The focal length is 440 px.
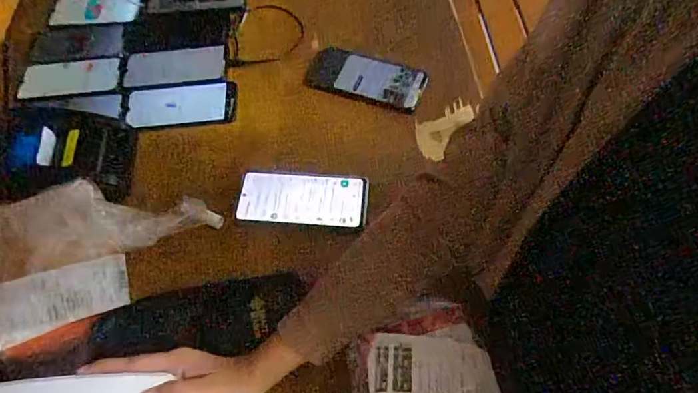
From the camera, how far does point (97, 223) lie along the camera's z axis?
461 mm

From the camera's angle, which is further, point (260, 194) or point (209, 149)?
point (209, 149)

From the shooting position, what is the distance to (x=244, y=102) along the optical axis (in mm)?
671

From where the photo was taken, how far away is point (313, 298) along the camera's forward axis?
18.34 inches

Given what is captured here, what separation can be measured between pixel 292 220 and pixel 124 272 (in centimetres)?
19.7

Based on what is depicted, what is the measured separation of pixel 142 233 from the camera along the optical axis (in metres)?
0.480

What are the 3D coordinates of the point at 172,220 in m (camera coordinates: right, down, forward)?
(-0.199, 0.027, 0.497)

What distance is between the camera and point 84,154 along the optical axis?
58.3 cm

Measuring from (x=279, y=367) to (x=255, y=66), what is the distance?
46.4 cm

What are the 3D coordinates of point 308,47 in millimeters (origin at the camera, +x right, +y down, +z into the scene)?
(-68, -248, 732)

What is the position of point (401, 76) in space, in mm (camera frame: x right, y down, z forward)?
(78, -179, 656)

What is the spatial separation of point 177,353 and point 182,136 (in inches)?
14.19

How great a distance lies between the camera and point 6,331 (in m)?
0.431

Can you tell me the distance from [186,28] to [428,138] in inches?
18.51

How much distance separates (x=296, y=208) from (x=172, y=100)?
0.894 feet

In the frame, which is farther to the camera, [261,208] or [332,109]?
[332,109]

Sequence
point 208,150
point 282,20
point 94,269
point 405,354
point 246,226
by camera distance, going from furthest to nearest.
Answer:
point 282,20 > point 208,150 > point 246,226 > point 94,269 > point 405,354

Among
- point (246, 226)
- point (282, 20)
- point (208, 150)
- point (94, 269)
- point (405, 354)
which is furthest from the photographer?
point (282, 20)

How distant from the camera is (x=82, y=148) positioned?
1.907 ft

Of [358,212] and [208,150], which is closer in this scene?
[358,212]

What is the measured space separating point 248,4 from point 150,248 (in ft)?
1.656

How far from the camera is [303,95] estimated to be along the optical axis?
66.8cm

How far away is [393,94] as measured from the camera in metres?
0.648
